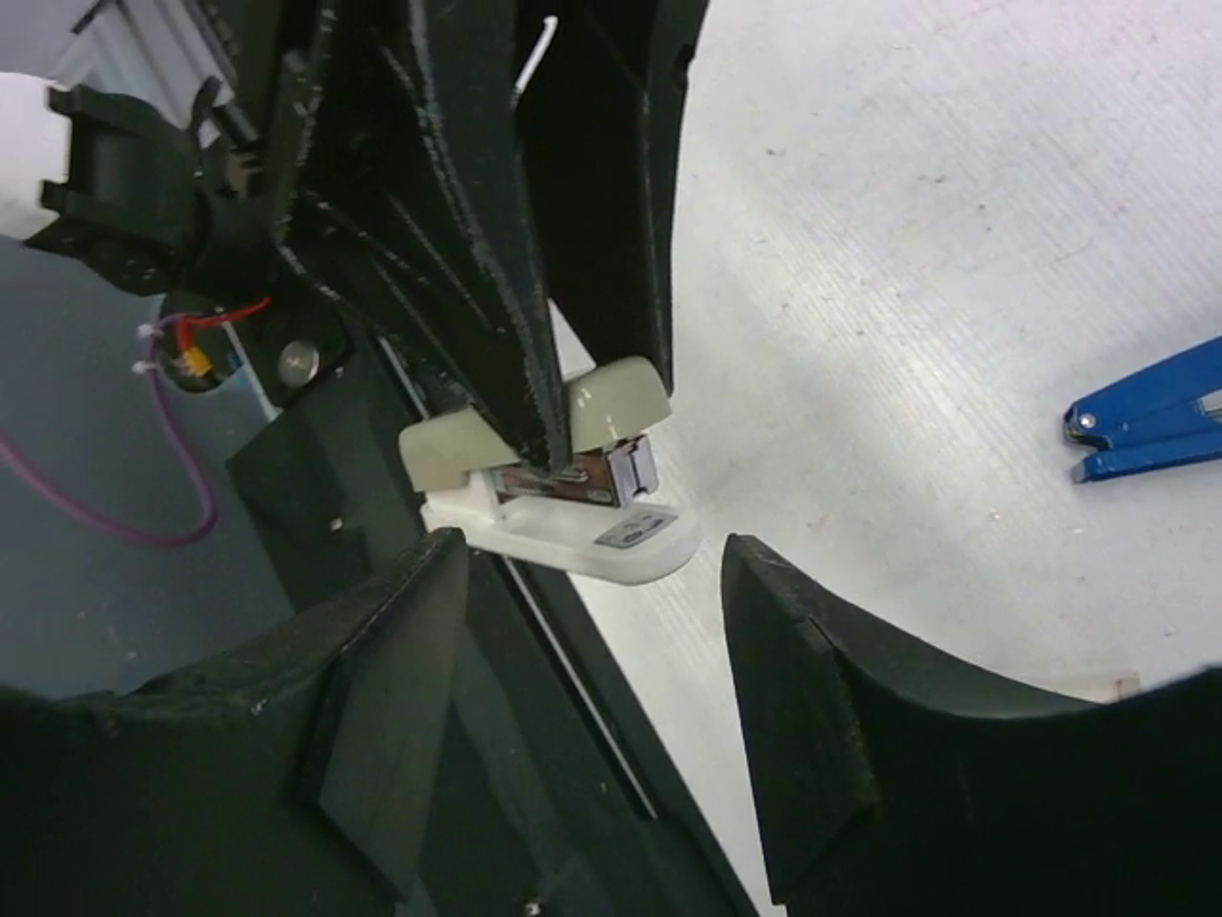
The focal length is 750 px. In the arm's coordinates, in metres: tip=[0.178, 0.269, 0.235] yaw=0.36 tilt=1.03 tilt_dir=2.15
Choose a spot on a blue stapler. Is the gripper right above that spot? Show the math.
Blue stapler: at (1156, 419)
Spot straight below the gripper: (640, 550)
Offset right in the picture ≈ 0.161 m
Offset up in the picture ≈ 0.054 m
Picture right, in the arm's axes = (cos(yaw), sin(yaw)) = (cos(0.36), sin(0.36)) = (0.936, 0.352)
Picture up, in the arm's axes = (-sin(yaw), cos(yaw)) = (-0.352, 0.936)
Move = offset right × picture right + offset up × picture up = 0.161 × (0.936, 0.352) + 0.054 × (-0.352, 0.936) = (0.132, 0.107) m
Goal = tip + move = (0.178, 0.269) + (0.132, 0.107) = (0.310, 0.376) m
Distance to move = √(0.132² + 0.107²) = 0.170 m
Lined up (within 0.02 m)? 0.170 ≥ 0.02, so no
